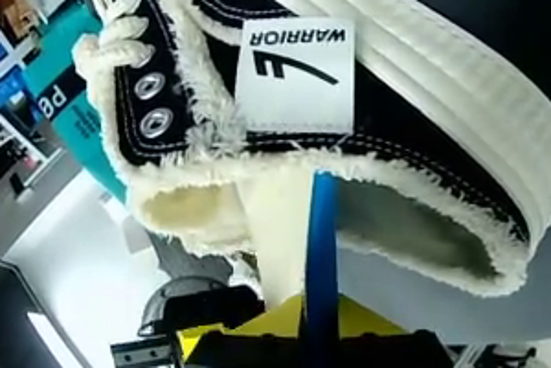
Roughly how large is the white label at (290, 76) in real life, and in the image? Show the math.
Real size ≈ 3.2 cm
Endpoints: (237, 76), (353, 76)
Apparent size = 353 - 237 = 116 px
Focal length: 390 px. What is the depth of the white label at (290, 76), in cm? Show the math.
Distance from the camera = focal length · real size / apparent size = 390 · 3.2 / 116 = 10.8 cm
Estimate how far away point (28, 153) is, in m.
2.859
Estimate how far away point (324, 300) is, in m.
0.095
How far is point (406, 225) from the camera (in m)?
0.134
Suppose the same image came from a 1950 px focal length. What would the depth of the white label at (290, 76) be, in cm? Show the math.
Distance from the camera = focal length · real size / apparent size = 1950 · 3.2 / 116 = 53.8 cm
